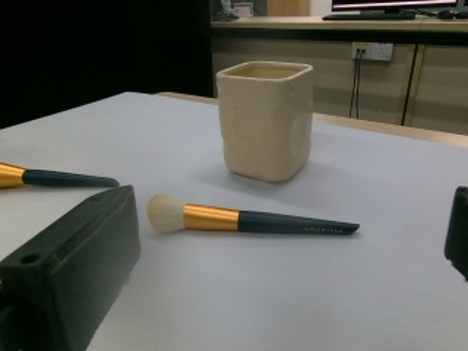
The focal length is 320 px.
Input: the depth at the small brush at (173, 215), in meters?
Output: Around 0.261 m.
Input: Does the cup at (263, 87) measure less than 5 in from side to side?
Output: Yes
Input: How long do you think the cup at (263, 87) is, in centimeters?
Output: I'd guess 13.5 cm.
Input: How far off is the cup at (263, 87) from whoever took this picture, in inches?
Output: 11.1 in from the camera.
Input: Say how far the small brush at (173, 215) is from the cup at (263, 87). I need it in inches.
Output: Close to 5.4 in.
